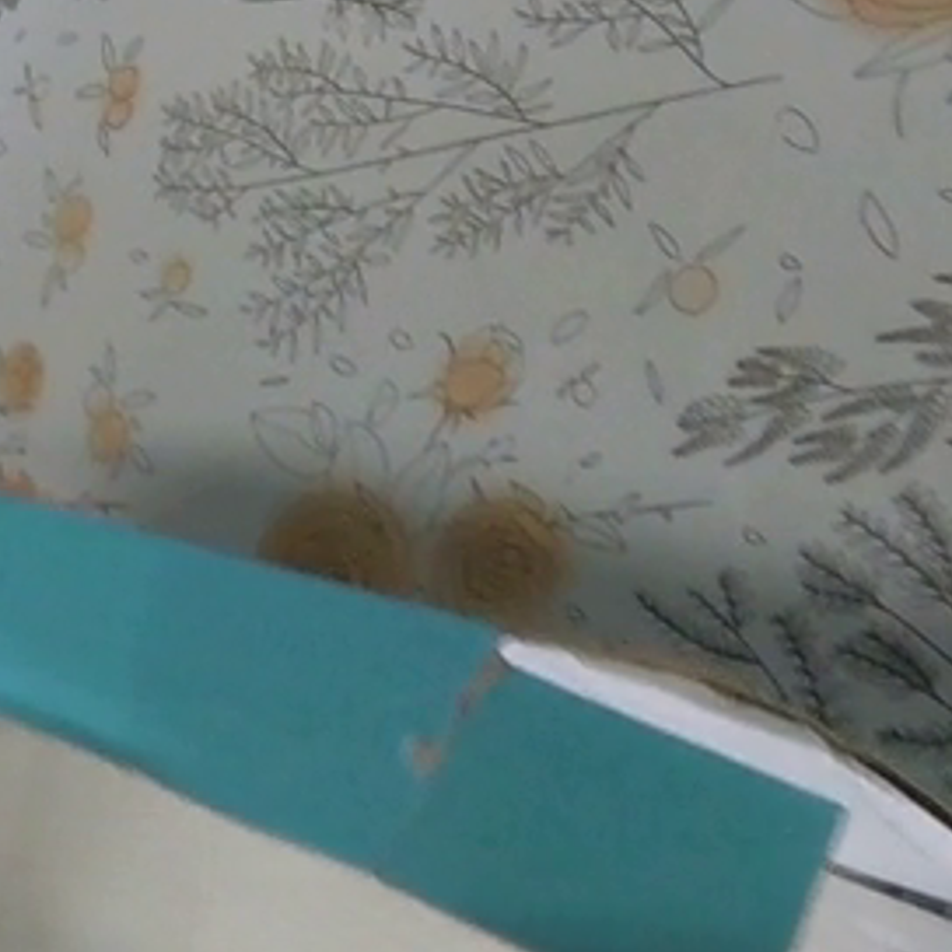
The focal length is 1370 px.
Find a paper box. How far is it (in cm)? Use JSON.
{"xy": [624, 820], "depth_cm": 12.3}
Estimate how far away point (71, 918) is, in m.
0.332
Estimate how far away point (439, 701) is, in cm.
13.3
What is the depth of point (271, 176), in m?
0.320
